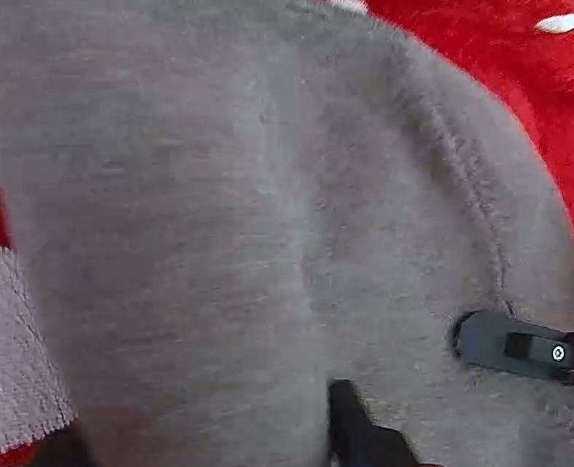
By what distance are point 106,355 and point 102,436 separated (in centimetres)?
1.8

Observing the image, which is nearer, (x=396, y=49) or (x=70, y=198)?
(x=70, y=198)

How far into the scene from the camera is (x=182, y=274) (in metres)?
0.09

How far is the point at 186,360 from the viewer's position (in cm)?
9.2

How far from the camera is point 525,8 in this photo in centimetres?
20.5

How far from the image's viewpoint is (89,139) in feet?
0.30

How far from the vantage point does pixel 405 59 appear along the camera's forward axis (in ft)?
0.57

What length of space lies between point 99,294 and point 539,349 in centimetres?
17.6

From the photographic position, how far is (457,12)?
0.21 m

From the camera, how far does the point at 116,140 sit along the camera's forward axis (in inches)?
3.66

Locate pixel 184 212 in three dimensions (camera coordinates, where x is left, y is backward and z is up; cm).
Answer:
(2.2, -9.7, 0.5)

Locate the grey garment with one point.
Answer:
[222,185]

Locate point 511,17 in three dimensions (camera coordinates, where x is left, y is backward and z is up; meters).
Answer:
(-0.136, -0.219, 0.127)

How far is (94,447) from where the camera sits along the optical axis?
8.3 cm

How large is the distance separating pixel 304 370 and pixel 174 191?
5.4 cm

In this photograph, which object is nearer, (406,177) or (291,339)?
(291,339)

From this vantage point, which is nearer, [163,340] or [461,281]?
[163,340]

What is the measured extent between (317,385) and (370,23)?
145mm
